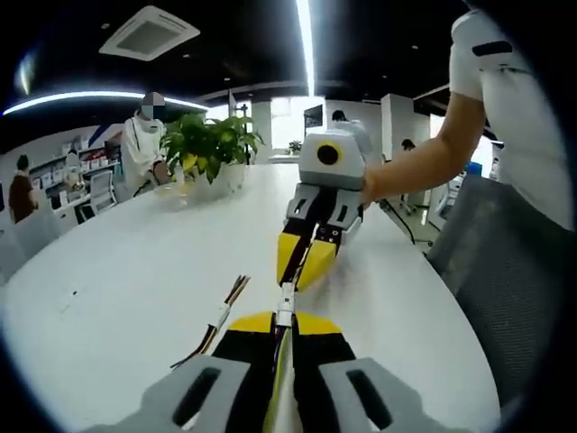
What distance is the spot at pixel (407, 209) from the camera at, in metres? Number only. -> 3.01
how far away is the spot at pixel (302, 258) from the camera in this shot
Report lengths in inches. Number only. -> 7
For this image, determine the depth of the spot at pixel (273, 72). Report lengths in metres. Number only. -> 3.49
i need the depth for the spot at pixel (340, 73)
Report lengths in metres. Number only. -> 3.23
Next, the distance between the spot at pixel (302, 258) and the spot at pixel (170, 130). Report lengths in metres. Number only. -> 0.67
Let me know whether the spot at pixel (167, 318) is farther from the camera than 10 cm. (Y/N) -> Y
